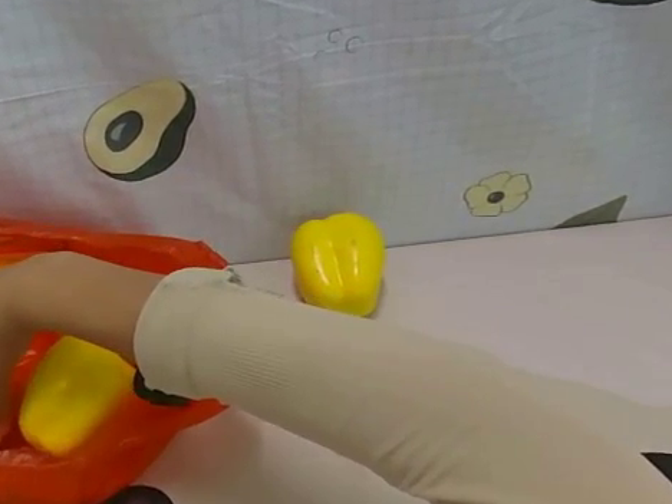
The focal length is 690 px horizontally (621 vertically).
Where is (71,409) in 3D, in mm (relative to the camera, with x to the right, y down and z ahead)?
(-167, 114, 419)

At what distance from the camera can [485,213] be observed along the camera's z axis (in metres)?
0.652

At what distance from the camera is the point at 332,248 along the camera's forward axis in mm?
554

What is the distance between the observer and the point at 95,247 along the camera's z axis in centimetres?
44.6

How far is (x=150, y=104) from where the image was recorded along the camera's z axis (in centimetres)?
49.8

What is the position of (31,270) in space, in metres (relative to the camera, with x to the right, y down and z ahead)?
(-0.168, 0.012, 0.362)

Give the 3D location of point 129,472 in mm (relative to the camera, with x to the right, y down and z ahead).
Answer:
(-121, 150, 400)

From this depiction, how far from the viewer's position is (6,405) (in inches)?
15.69

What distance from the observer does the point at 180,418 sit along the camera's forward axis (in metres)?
0.384

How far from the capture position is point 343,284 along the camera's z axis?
21.50 inches

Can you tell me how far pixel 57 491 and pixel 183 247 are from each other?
185 millimetres

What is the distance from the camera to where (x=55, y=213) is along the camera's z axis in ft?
1.760

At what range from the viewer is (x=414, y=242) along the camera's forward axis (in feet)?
2.130
